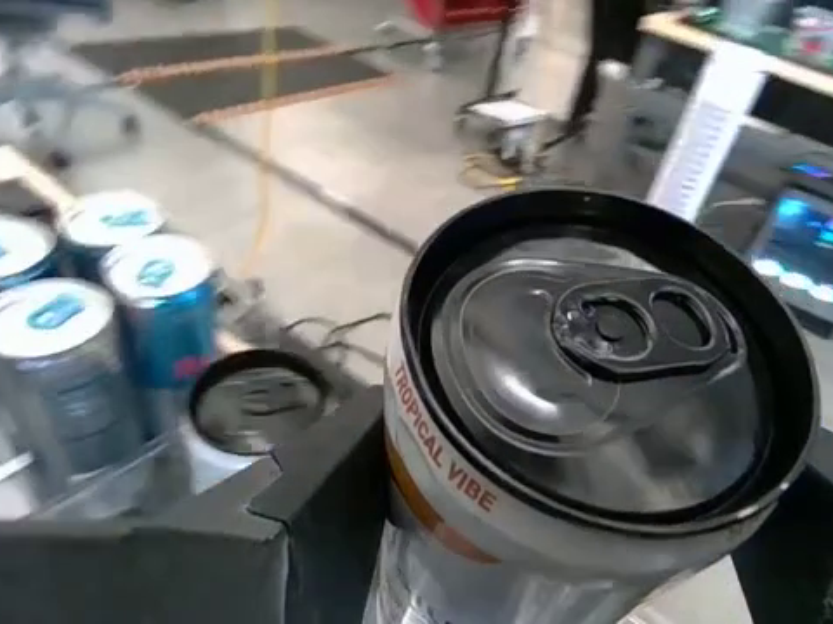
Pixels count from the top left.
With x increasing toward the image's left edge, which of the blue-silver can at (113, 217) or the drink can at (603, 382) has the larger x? the blue-silver can
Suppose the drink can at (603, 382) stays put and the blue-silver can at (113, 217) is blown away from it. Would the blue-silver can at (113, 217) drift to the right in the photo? no
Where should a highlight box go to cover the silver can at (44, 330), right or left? left
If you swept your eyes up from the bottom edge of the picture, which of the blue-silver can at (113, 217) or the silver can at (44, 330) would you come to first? the silver can
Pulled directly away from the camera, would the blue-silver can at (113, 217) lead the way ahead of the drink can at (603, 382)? yes
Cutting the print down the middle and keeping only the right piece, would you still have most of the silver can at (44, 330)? no
